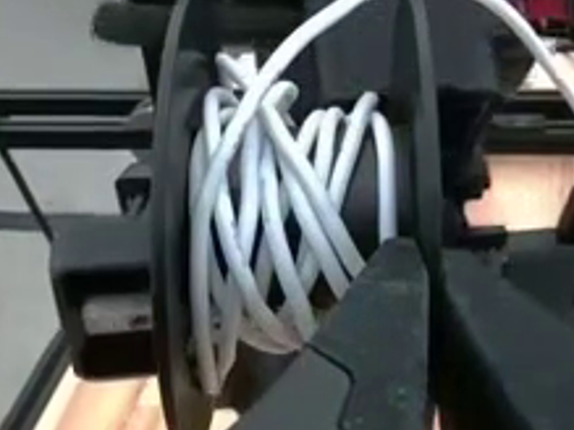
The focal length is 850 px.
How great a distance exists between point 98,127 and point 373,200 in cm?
64.0

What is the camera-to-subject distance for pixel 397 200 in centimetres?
12.1

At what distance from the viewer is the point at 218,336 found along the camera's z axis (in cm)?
12.6

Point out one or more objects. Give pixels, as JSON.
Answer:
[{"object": "small black reel", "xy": [184, 250]}]

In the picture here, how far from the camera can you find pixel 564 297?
22.5cm

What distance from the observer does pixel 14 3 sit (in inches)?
121.36

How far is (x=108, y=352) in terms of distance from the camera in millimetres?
239

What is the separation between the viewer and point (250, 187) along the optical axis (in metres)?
0.125

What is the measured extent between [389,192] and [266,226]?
1.8cm

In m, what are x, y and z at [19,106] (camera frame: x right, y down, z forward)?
(-0.240, -0.100, 0.780)

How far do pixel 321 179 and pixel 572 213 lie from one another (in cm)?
14.1

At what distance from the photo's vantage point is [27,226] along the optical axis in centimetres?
198.7

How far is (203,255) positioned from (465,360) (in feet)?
0.166

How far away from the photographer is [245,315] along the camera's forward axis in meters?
0.126

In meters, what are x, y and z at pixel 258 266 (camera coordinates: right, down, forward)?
(-0.004, 0.007, 0.125)
